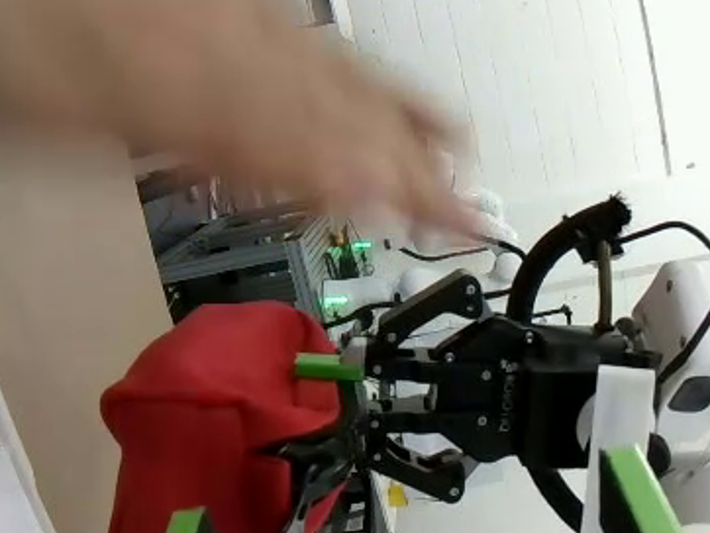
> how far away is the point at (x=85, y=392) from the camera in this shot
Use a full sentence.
The photo places the point at (x=85, y=392) at a depth of 72 cm.
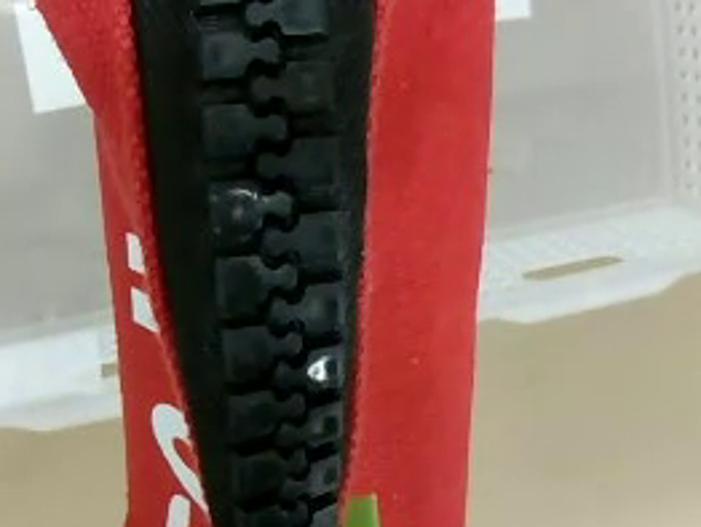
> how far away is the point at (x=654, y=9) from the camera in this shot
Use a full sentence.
The photo places the point at (x=654, y=9) at a depth of 49 cm.
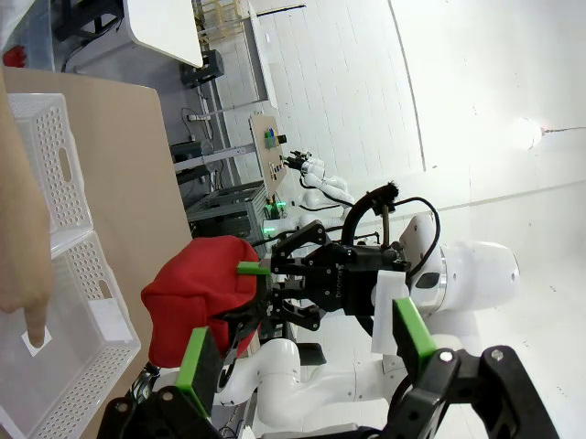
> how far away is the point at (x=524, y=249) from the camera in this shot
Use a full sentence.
The photo places the point at (x=524, y=249) at a depth of 414 cm.
